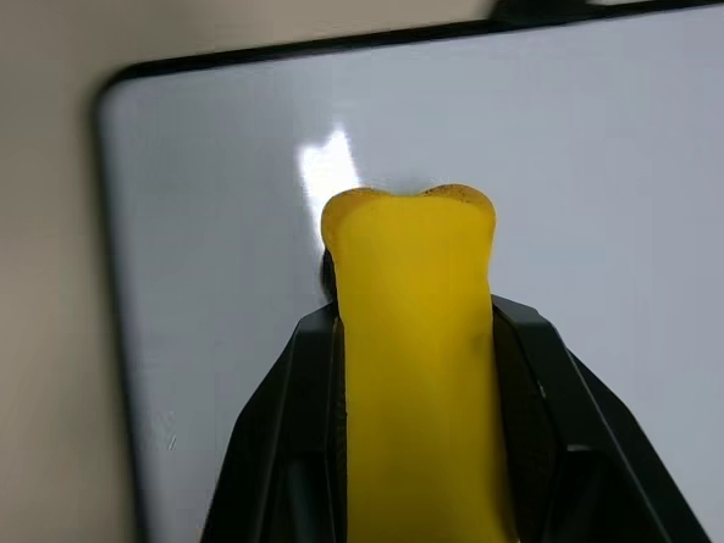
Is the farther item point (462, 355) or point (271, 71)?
point (271, 71)

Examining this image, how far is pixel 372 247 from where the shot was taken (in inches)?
3.53

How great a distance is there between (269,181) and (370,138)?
2.8cm

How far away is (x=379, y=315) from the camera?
0.280 feet

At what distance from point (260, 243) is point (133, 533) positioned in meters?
0.07

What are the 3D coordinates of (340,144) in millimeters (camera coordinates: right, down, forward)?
(-5, -32, 121)

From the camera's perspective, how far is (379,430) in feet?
0.26

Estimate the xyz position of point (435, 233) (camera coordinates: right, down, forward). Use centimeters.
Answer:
(1.4, -0.7, 9.1)

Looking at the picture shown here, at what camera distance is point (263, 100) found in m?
0.12

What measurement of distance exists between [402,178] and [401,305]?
45 millimetres

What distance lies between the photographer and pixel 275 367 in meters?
0.08

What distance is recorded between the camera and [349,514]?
3.04 inches

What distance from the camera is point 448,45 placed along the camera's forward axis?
12.9 cm

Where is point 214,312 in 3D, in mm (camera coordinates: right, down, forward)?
(-33, 9, 107)

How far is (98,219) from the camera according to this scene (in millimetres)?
110

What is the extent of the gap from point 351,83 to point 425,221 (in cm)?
5.3

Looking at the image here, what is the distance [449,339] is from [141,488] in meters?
0.07

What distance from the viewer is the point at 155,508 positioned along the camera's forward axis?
0.10 m

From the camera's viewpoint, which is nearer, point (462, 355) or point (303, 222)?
point (462, 355)

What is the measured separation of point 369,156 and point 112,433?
8.5 cm

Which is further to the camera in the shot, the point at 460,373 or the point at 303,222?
the point at 303,222
